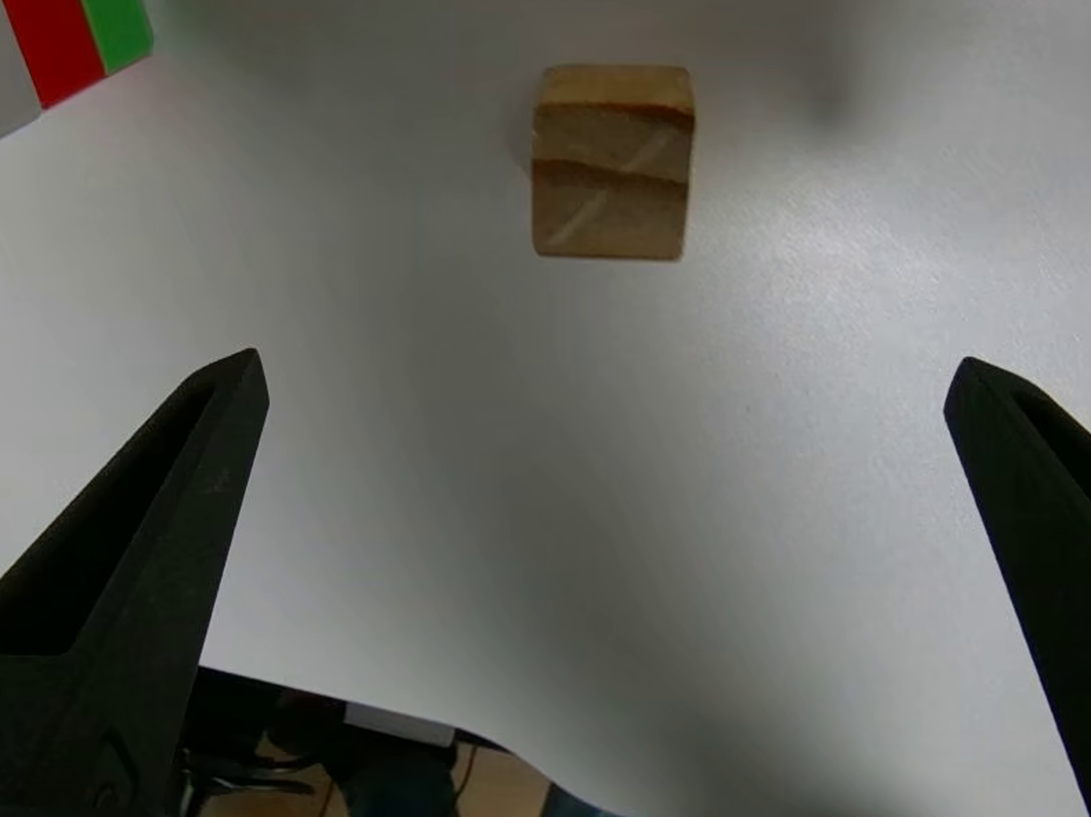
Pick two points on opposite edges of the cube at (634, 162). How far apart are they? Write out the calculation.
True size: about 2.4 cm
Opposite edges: (532, 159), (690, 164)
Apparent size = sqrt((690 - 532)^2 + (164 - 159)^2) = 158 px
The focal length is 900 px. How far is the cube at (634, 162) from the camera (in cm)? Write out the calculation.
Depth = focal length * true size / apparent size = 900 * 2.4 / 158 = 13.7 cm
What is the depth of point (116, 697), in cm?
8.1
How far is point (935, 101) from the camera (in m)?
0.157
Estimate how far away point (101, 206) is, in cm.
18.1
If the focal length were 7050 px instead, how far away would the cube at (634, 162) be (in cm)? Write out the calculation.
Depth = focal length * true size / apparent size = 7050 * 2.4 / 158 = 107.1 cm
